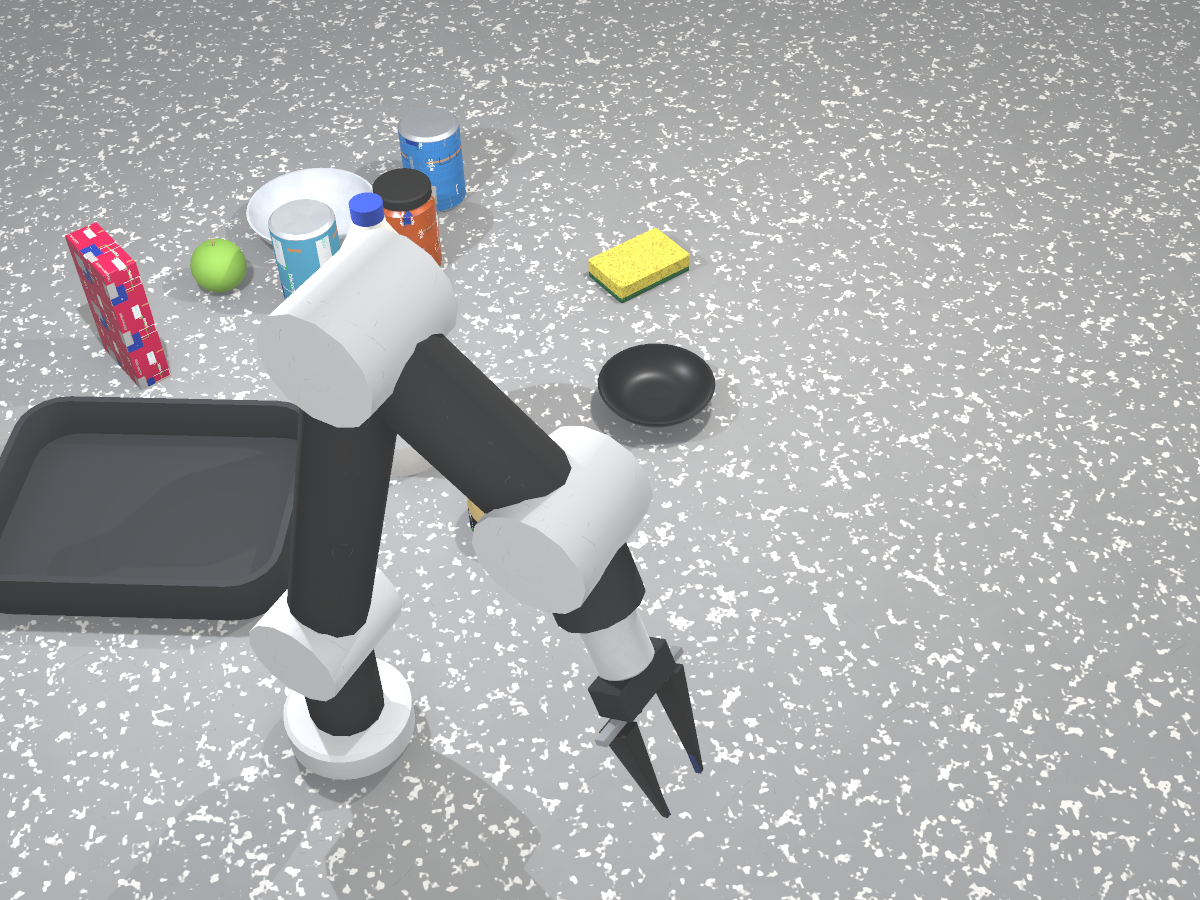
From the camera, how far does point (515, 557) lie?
0.911 metres

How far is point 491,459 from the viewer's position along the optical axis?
882mm

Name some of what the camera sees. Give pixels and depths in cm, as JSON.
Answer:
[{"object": "box", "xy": [118, 304], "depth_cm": 148.5}, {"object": "bowl", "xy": [656, 385], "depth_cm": 155.6}]

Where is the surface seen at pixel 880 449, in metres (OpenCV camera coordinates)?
(0.291, -0.001, 1.490)

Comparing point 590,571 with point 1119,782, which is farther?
point 1119,782

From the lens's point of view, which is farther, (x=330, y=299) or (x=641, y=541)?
(x=641, y=541)

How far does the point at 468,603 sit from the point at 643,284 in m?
0.485

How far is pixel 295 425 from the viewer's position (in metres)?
1.489

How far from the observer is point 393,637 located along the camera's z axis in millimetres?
1331

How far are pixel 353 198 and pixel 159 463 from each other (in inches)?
15.42

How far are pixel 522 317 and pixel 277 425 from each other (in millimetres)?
314

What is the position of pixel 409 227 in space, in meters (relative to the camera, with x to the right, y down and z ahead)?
(-0.216, -0.253, 1.631)

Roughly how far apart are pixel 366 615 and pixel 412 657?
0.203 m

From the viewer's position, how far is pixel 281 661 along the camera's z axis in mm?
1136

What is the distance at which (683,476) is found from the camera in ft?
4.816

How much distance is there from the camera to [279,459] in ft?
4.884

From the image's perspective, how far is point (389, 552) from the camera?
1.403m

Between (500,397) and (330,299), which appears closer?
(330,299)
